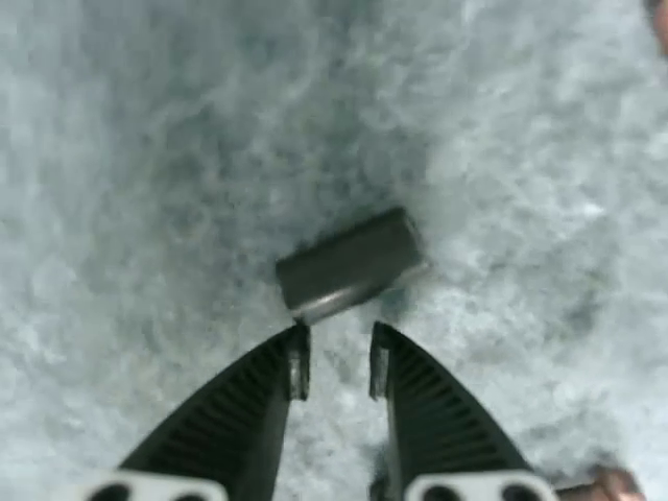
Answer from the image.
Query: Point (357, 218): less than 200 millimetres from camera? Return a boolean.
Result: True
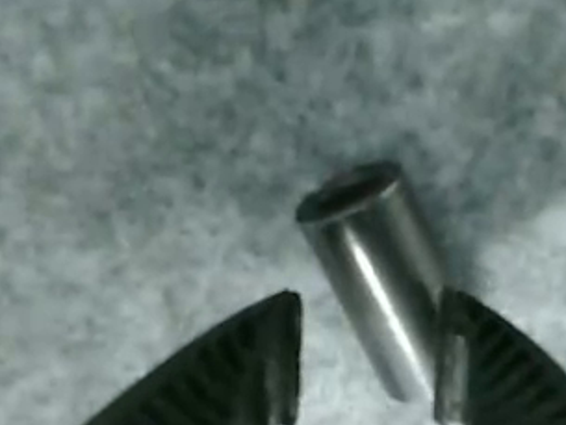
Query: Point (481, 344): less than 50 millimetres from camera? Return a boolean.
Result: False
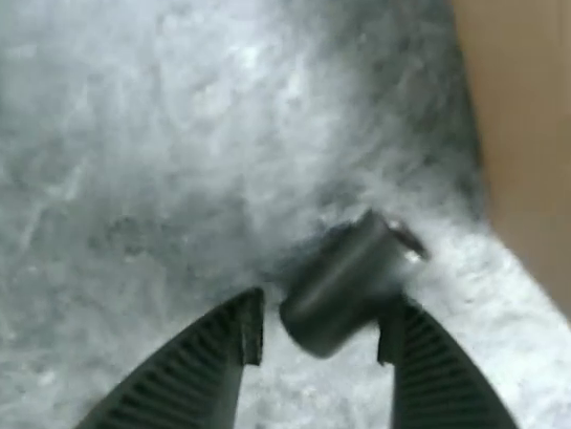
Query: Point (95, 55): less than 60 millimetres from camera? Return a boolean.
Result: False
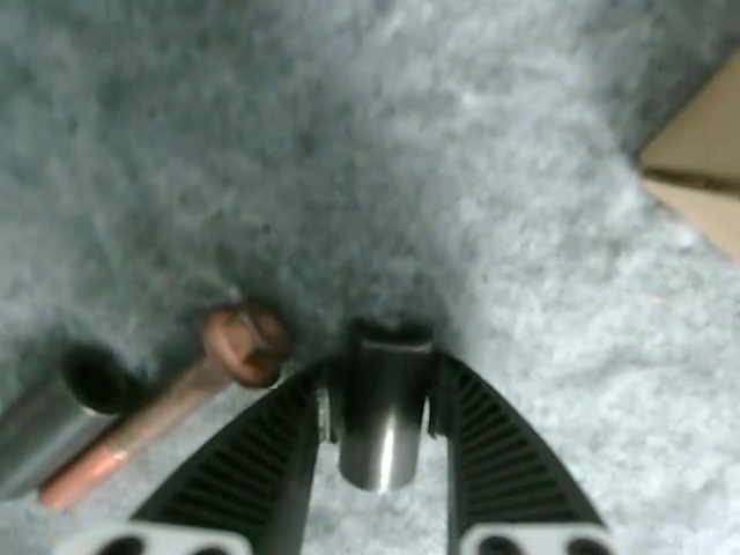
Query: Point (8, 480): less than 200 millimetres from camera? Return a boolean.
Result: True
